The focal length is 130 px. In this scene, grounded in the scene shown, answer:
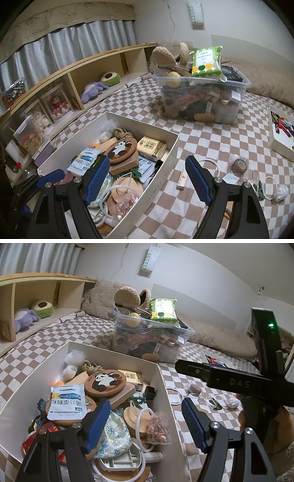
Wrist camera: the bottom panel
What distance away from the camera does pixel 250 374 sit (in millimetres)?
92

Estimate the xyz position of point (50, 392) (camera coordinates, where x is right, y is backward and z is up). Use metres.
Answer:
(-0.221, -0.221, -0.065)

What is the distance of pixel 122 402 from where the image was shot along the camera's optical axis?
0.248 meters

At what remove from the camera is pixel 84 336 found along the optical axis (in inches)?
22.69

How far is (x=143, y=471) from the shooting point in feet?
0.477

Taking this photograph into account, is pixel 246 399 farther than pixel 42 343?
No

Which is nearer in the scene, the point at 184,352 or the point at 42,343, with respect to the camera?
the point at 42,343

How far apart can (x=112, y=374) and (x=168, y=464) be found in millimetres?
224

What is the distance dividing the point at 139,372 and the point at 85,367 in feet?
0.492

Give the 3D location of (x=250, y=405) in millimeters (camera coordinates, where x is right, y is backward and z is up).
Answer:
(132, -113, -53)

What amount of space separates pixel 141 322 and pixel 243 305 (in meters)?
1.581

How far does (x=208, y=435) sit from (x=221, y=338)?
121.2 centimetres

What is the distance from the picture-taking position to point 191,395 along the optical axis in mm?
433

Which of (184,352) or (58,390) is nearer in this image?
(58,390)

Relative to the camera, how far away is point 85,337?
22.95 inches

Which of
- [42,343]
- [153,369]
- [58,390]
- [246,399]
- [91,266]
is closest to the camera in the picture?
[246,399]

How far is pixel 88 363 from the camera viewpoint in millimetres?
309

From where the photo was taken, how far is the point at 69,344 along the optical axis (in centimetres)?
29.4

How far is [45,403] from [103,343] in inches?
18.19

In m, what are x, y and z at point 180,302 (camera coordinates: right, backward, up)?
(0.361, -1.198, 0.642)

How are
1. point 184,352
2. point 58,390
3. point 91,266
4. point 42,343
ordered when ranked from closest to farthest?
point 58,390 → point 42,343 → point 184,352 → point 91,266

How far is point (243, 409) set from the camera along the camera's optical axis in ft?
0.397

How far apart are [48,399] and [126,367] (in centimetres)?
22.4
